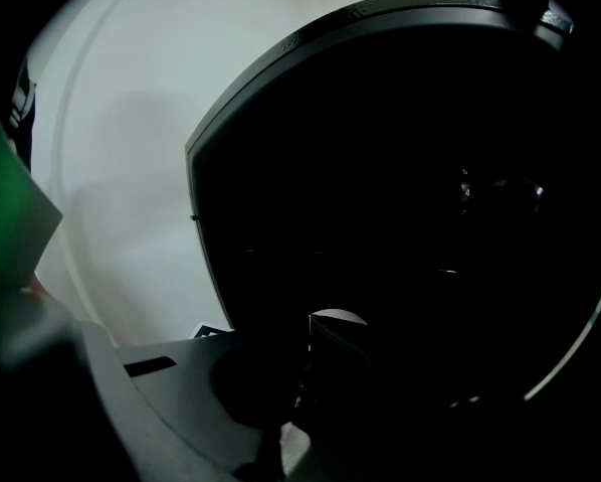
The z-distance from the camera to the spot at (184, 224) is 13.6 inches.
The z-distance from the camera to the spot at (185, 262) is 14.1 inches.
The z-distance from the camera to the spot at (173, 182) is 12.0 inches.
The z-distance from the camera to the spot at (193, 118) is 11.6 inches.
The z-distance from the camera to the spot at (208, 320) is 16.4 inches.
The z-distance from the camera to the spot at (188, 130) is 11.7 inches.
